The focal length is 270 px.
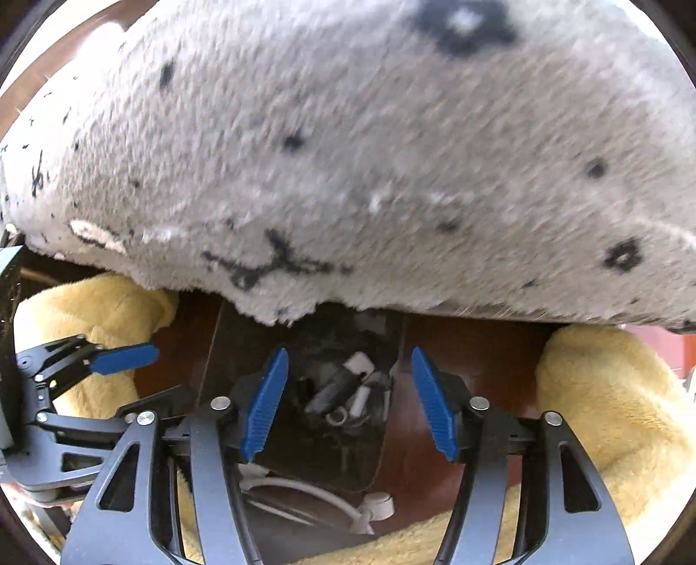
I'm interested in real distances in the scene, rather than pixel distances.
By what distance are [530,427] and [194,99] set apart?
0.159 metres

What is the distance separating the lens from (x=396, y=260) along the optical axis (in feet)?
0.414

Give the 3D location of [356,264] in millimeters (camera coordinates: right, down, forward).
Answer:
(5, -11, 136)

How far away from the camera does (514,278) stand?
0.117 meters

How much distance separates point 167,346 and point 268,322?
42.0 cm

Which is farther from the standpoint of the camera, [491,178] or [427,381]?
[427,381]

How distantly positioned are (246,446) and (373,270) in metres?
0.102

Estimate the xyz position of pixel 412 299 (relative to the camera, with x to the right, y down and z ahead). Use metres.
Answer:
(0.040, 0.008, 0.160)

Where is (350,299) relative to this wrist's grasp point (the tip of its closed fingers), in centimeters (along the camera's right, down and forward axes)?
(0.1, -2.8, 4.5)

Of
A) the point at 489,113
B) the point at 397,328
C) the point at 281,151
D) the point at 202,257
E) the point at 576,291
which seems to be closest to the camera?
the point at 489,113

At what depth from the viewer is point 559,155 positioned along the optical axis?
0.056 metres

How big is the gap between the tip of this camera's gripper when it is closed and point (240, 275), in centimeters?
9.3

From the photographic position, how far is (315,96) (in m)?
0.063

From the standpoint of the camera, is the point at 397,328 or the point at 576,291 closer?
the point at 576,291

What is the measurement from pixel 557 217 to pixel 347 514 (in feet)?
1.425

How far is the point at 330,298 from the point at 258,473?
37.6 centimetres

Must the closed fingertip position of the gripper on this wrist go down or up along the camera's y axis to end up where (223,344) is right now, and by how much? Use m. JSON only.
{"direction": "down", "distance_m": 0.027}

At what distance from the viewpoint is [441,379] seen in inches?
3.55

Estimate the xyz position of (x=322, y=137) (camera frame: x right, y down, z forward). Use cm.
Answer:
(-0.8, -4.7, 7.5)

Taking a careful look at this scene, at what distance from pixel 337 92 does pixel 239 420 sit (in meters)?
0.101

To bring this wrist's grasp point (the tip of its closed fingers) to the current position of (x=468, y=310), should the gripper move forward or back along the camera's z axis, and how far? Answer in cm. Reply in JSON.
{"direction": "forward", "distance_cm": 3.4}

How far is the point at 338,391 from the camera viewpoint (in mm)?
235

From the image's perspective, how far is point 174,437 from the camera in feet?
0.197

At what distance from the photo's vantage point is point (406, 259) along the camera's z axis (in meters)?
0.124

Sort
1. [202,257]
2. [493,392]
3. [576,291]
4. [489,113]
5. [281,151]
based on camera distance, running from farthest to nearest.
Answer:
[493,392] > [202,257] > [576,291] > [281,151] > [489,113]

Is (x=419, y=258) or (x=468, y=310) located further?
(x=468, y=310)

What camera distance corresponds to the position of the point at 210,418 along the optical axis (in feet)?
0.211
